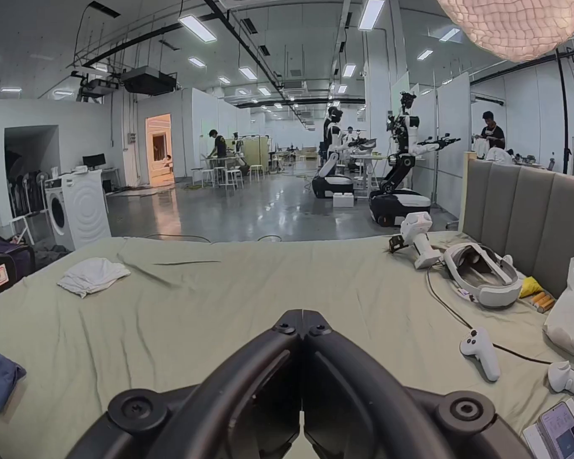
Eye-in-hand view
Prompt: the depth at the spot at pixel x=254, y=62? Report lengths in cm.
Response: Roughly 616.9 cm.

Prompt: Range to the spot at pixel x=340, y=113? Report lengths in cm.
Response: Roughly 366.8 cm.

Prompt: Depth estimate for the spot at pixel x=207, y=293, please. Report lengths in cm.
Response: Roughly 66.3 cm.

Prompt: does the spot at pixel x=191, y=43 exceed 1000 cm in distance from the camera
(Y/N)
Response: N.

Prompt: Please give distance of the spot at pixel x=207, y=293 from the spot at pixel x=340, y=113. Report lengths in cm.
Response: Roughly 387.6 cm.

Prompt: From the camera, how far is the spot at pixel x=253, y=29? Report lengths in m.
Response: Roughly 5.185 m.

